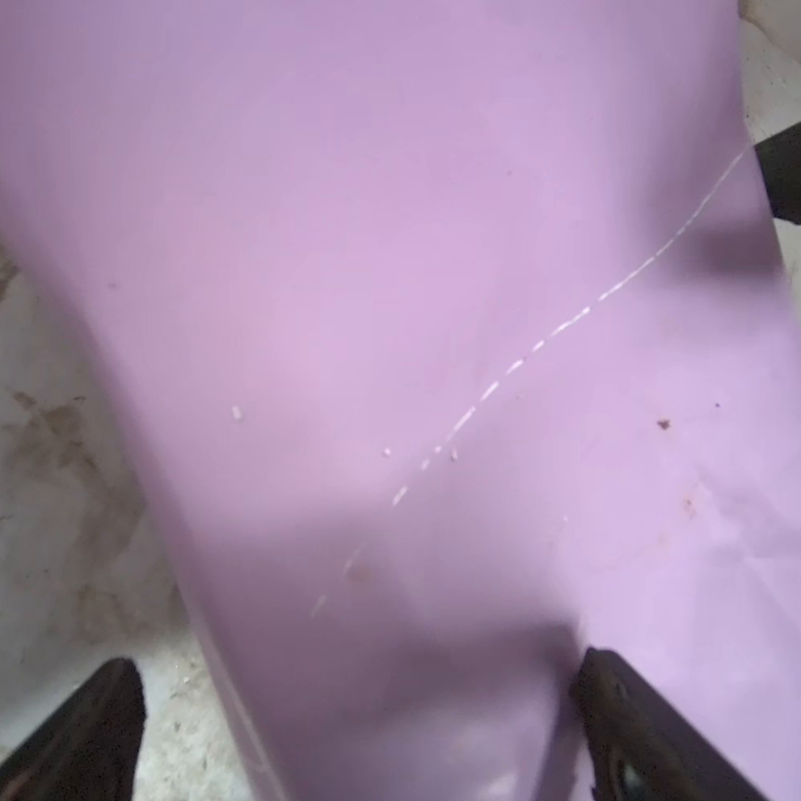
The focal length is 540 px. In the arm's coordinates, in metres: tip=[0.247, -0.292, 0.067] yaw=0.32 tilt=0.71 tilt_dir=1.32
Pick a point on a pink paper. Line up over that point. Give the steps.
Pink paper: pixel (343, 124)
Where the gripper would land: (357, 698)
Error right in the picture ≈ -0.014 m
Error up in the picture ≈ 0.081 m
Picture right, in the arm's axes = (cos(yaw), sin(yaw)) = (cos(0.32), sin(0.32)) = (0.949, 0.315)
Picture up, in the arm's axes = (-sin(yaw), cos(yaw)) = (-0.315, 0.949)
Move = error right * picture right + error up * picture up = -0.014 * (0.949, 0.315) + 0.081 * (-0.315, 0.949) = (-0.039, 0.072) m
Goal = tip + move = (0.247, -0.292) + (-0.039, 0.072) = (0.208, -0.220) m
Distance to move = sqrt((-0.039)^2 + 0.072^2) = 0.082 m
Lined up before the move (within 0.02 m)? 0.082 >= 0.02, so no
